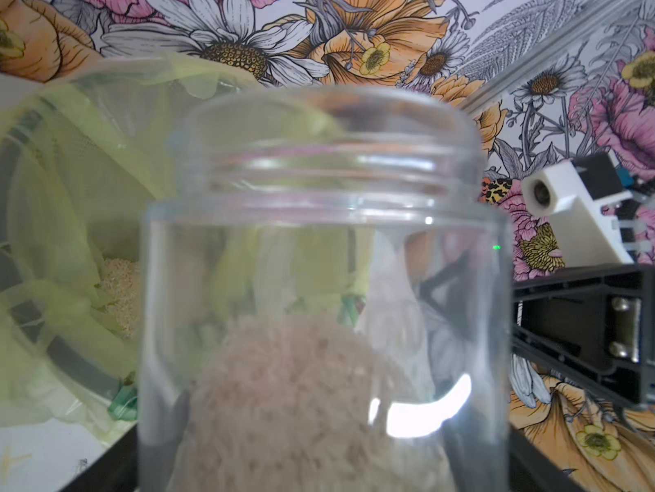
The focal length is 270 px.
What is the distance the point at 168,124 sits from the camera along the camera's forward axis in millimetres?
197

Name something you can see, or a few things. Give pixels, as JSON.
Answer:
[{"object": "jar", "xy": [324, 255]}]

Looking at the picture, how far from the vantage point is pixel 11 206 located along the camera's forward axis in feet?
0.401

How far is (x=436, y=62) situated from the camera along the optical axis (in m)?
0.565

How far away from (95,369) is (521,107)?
855mm

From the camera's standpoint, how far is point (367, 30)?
0.453m

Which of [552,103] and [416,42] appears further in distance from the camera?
[552,103]

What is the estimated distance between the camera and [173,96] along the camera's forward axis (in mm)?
190

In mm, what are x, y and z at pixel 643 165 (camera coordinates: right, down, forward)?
(596, -143, 522)

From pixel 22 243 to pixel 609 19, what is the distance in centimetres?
91.7

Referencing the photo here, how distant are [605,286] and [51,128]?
0.302 meters

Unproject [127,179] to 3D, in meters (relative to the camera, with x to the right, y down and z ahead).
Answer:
(-0.156, -0.048, 0.211)

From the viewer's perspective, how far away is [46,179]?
5.68 inches

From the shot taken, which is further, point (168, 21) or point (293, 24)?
point (293, 24)

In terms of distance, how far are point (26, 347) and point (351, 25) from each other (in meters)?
0.520

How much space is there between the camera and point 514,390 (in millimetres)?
681

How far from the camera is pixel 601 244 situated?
0.580ft

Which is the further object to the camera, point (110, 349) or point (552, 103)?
point (552, 103)
